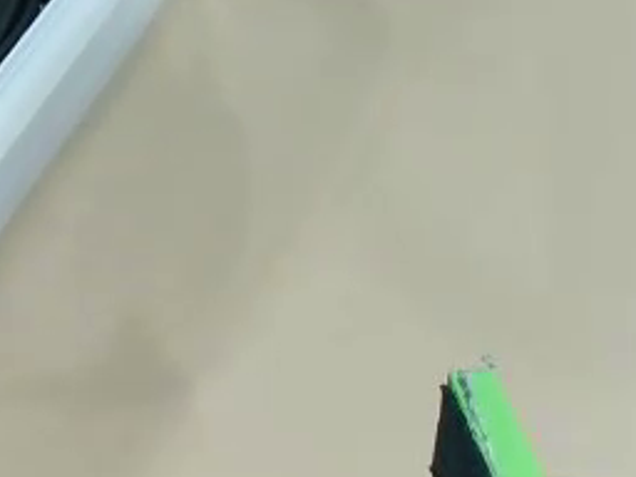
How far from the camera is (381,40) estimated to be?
41.7 cm

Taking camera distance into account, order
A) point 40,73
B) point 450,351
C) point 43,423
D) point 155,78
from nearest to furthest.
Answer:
1. point 40,73
2. point 43,423
3. point 450,351
4. point 155,78

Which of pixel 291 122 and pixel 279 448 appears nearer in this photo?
pixel 279 448

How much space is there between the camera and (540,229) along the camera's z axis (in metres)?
0.397

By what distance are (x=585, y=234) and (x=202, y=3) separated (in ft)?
0.685

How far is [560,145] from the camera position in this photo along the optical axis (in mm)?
410

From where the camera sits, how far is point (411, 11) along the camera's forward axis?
16.70 inches

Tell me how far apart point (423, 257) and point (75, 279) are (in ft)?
0.490

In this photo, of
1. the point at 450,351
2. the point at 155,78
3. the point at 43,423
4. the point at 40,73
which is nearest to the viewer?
the point at 40,73

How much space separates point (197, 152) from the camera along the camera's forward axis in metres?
0.395

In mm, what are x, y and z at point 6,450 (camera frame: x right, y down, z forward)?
(-126, 90, 350)

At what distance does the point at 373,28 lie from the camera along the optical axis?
1.377 feet

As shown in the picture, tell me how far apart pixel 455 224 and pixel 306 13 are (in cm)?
12.2

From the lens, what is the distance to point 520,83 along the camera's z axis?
0.418 m

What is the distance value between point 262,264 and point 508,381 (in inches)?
4.58

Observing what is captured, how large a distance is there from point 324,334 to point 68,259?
0.113 meters

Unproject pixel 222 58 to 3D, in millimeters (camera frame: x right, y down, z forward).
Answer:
(-44, -83, 408)

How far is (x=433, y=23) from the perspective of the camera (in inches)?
16.63

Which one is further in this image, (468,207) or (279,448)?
(468,207)

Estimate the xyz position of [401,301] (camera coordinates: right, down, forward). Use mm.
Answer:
(36, 27, 383)

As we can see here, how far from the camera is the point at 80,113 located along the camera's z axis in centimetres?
38.6

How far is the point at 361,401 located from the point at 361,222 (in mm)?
77
